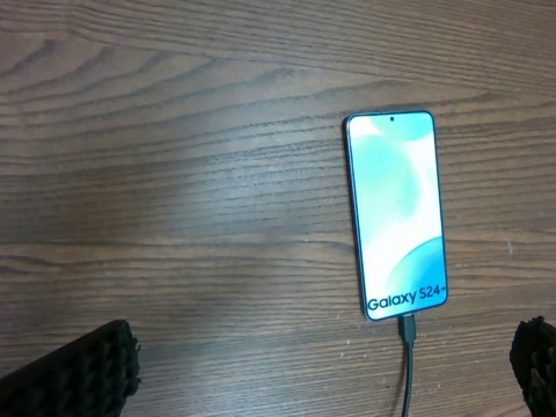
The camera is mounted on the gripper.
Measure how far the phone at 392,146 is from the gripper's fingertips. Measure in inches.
approx 8.3 in

